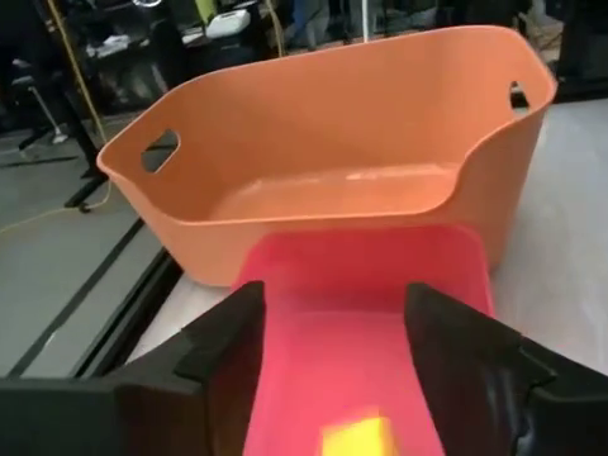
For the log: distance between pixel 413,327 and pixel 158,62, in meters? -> Approximately 1.697 meters.
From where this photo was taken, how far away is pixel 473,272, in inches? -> Approximately 8.3 inches.
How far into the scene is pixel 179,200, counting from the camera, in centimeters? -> Approximately 34.2 centimeters.
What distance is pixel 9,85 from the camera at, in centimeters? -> Approximately 197.6 centimeters.
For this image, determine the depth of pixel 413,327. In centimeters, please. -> Approximately 9.8 centimeters.
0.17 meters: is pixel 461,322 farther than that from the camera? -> No.
